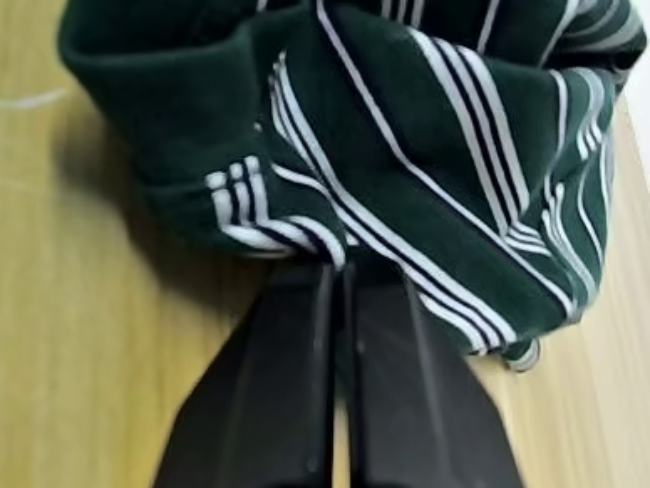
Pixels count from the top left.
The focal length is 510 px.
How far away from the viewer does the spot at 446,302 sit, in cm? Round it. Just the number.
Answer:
14
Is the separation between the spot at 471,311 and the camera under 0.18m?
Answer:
Yep
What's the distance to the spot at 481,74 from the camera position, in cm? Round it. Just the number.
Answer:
12
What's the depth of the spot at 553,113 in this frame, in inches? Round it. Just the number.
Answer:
5
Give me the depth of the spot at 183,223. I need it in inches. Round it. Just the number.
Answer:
4
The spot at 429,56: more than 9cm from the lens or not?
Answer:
Yep
